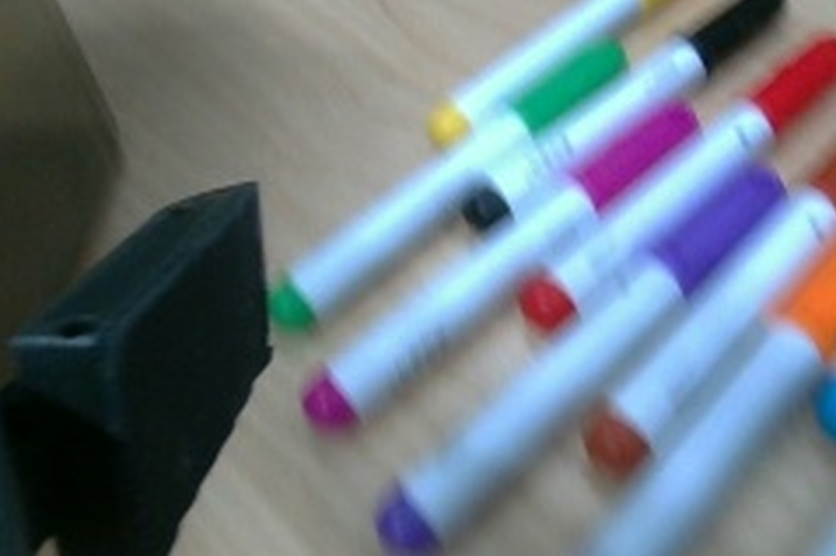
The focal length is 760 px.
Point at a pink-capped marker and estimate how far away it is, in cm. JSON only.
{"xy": [393, 351], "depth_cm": 18.2}
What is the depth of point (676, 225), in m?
0.197
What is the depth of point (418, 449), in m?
0.179
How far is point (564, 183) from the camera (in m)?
0.208
